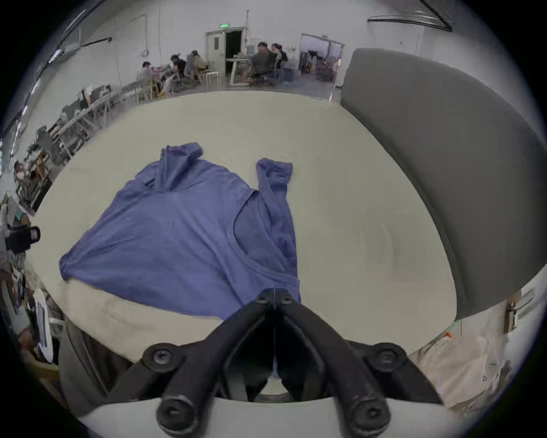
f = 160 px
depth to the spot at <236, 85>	3070 millimetres
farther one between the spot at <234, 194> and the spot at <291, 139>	the spot at <291, 139>
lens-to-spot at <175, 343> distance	161 millimetres
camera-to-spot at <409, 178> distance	475 millimetres
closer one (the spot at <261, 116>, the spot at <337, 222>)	the spot at <337, 222>
